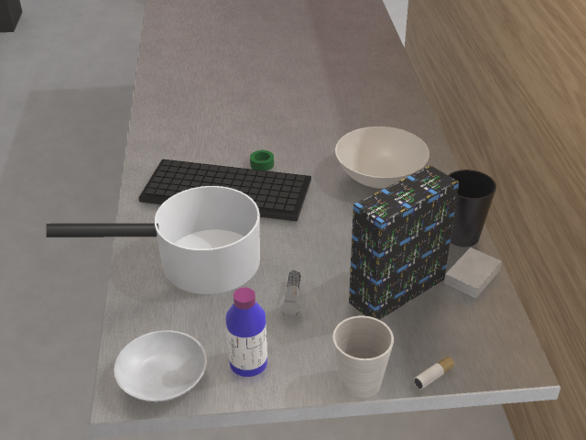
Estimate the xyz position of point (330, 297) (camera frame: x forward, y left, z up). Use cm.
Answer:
(126.8, -6.1, -12.4)

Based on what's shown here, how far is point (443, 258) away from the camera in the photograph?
126.0 cm

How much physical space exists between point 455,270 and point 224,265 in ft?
1.225

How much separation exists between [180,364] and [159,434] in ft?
2.473

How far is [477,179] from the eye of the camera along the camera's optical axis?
1351 millimetres

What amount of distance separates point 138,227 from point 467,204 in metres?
0.534

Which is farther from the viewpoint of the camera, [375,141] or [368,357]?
[375,141]

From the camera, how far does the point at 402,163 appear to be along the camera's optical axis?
1550mm

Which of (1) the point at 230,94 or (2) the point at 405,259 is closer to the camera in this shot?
(2) the point at 405,259

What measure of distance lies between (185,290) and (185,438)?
2.214 ft

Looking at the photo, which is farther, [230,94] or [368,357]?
[230,94]

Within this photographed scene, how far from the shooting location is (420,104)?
5.733 feet

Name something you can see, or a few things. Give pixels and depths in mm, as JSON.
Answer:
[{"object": "bowl", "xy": [160, 366], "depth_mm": 1152}, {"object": "battery", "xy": [434, 372], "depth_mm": 1120}]

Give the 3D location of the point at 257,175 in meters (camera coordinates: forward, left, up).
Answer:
(1.509, 0.067, 0.085)

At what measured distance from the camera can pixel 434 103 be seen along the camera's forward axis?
2.341 m

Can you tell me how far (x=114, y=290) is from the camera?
1286 millimetres

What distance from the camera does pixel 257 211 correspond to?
4.239 feet

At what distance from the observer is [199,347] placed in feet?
3.771
